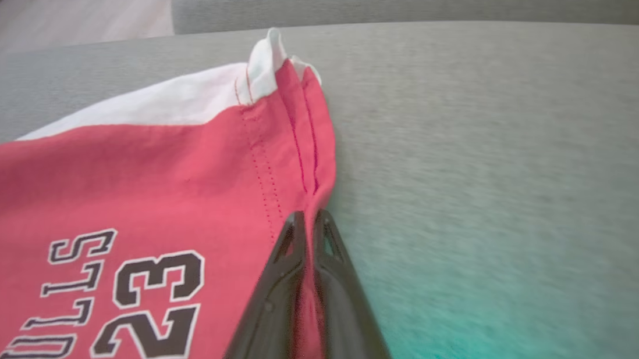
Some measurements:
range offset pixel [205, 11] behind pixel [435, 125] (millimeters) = 220
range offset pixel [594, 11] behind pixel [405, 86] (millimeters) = 125
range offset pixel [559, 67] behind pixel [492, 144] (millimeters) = 22
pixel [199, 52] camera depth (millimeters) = 198
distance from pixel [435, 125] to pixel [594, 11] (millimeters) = 279
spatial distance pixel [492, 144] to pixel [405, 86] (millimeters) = 48
